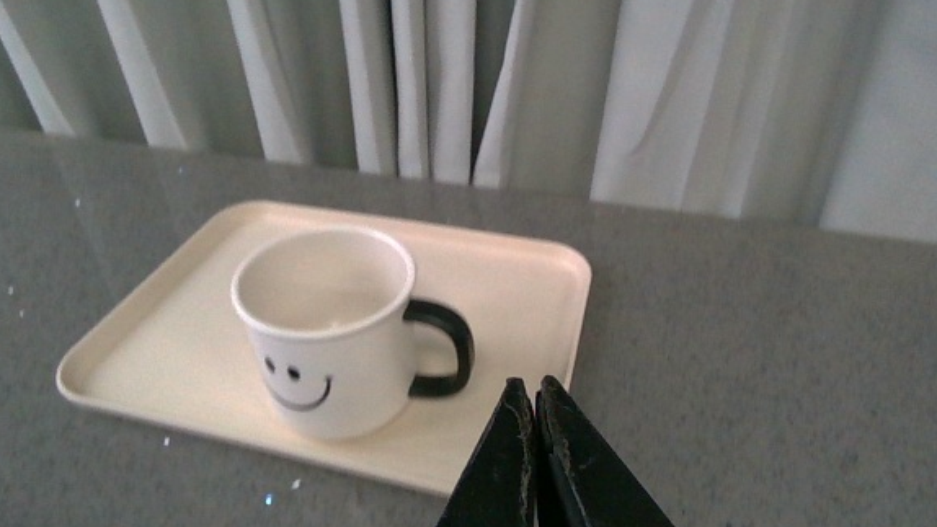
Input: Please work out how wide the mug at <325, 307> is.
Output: I'd say 3.3 inches.
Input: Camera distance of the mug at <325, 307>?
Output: That's 15.4 inches.
